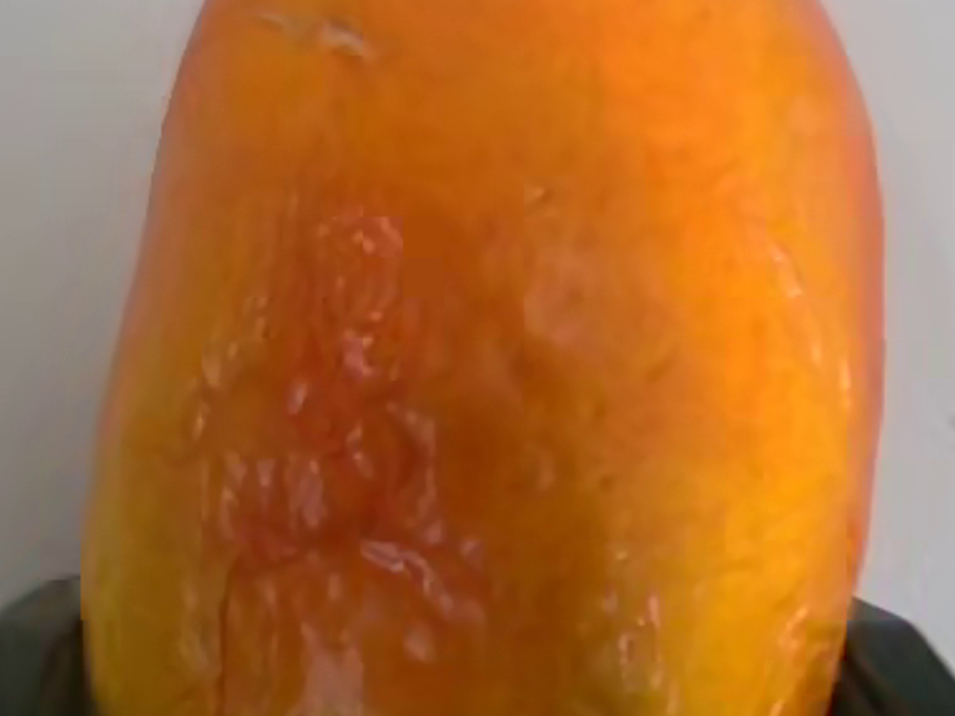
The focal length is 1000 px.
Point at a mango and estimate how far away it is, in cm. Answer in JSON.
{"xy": [477, 510], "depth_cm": 5.8}
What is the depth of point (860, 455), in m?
0.063
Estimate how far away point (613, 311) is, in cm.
5.8
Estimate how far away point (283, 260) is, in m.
0.061
